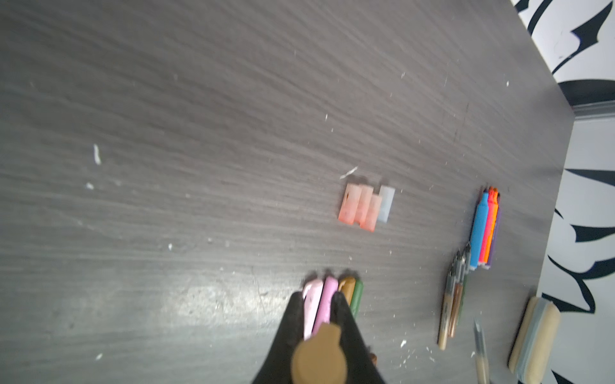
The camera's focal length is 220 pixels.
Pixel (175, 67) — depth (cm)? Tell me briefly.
14.2 cm.

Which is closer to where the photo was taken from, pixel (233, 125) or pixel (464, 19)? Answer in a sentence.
The closer one is pixel (233, 125).

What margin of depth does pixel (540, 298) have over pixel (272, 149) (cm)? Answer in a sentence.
My estimate is 33.1 cm.

